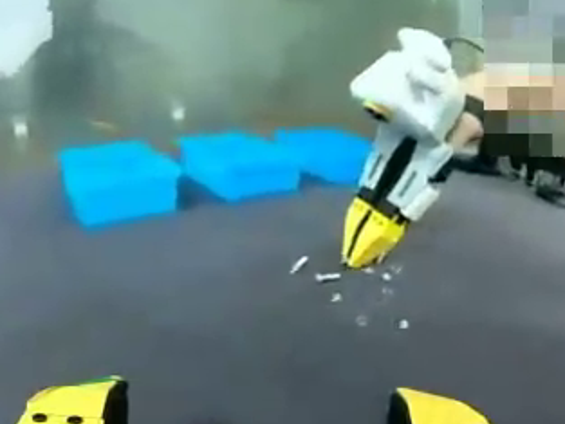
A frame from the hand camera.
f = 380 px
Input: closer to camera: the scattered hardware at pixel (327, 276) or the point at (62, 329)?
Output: point at (62, 329)
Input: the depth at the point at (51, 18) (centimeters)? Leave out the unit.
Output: 47.6
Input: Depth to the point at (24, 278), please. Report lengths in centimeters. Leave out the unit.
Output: 26.8
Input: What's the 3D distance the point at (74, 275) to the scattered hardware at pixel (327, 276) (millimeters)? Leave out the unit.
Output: 214
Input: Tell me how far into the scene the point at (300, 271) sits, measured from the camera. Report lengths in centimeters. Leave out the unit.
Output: 32.5
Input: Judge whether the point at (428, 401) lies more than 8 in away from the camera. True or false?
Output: False.
